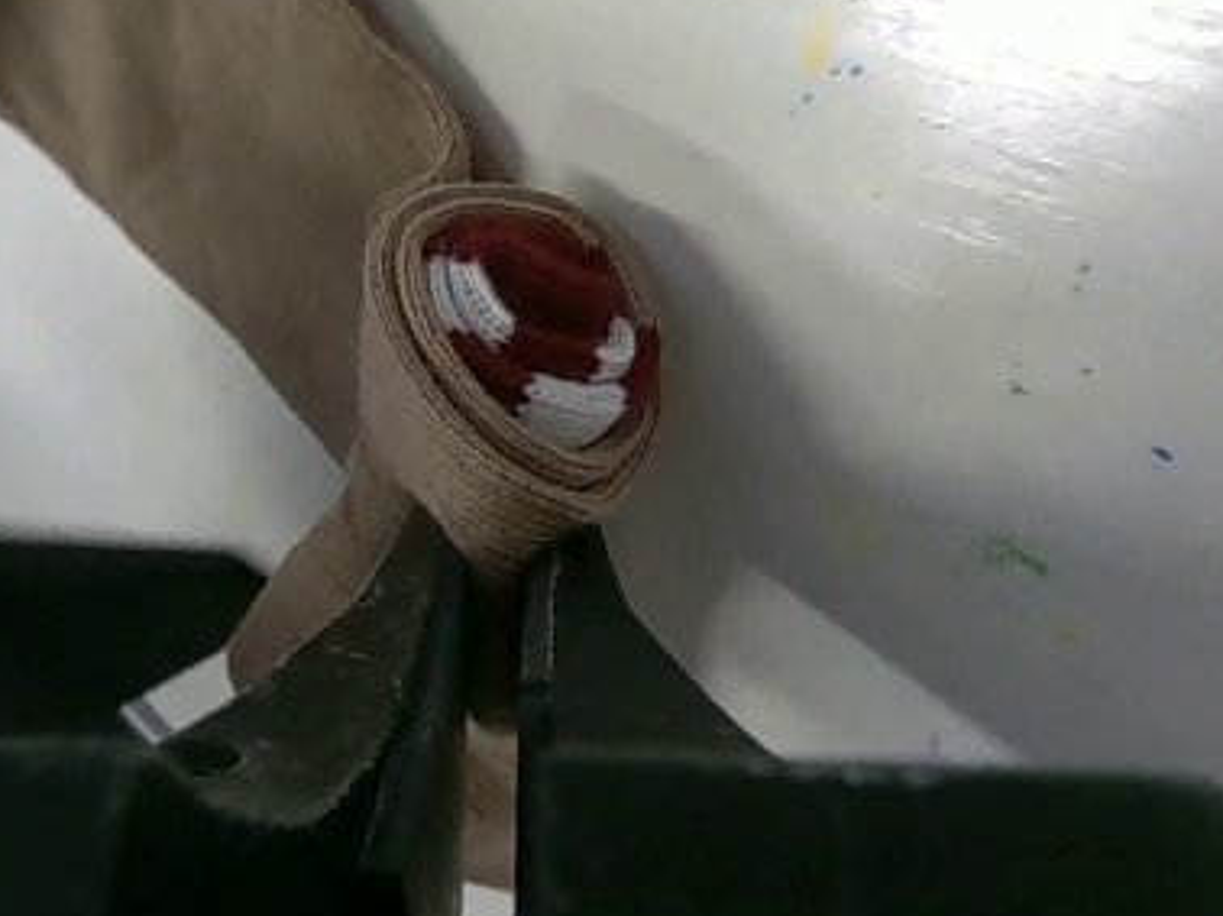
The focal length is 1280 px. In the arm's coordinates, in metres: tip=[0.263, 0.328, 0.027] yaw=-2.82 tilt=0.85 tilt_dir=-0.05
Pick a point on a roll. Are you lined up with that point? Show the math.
Roll: pixel (525, 331)
Spot straight below the gripper: (615, 457)
Gap right in the picture ≈ 0.005 m (measured in the arm's xy plane; from this camera angle, the point appears left of the landing spot)
Gap up in the picture ≈ 0.030 m
Picture right, in the arm's axes = (cos(yaw), sin(yaw)) = (cos(-2.82), sin(-2.82)) = (-0.949, -0.316)
Picture up, in the arm's axes = (-sin(yaw), cos(yaw)) = (0.316, -0.949)
Move = gap right × picture right + gap up × picture up = 0.005 × (-0.949, -0.316) + 0.030 × (0.316, -0.949) = (0.005, -0.030) m
Target = tip + move = (0.263, 0.328) + (0.005, -0.030) = (0.268, 0.298) m
Distance to move = √(0.005² + (-0.030)²) = 0.030 m
Lined up (within 0.02 m)? 0.030 ≥ 0.02, so no
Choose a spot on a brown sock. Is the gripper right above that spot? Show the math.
Brown sock: pixel (114, 17)
Spot straight below the gripper: (615, 457)
Gap right in the picture ≈ -0.089 m
Gap up in the picture ≈ 0.038 m
Picture right, in the arm's axes = (cos(yaw), sin(yaw)) = (cos(-2.82), sin(-2.82)) = (-0.949, -0.316)
Picture up, in the arm's axes = (-sin(yaw), cos(yaw)) = (0.316, -0.949)
Move = gap right × picture right + gap up × picture up = -0.089 × (-0.949, -0.316) + 0.038 × (0.316, -0.949) = (0.096, -0.008) m
Target = tip + move = (0.263, 0.328) + (0.096, -0.008) = (0.359, 0.320) m
Distance to move = √(0.096² + (-0.008)²) = 0.096 m
Lined up (within 0.02 m)? 0.096 ≥ 0.02, so no
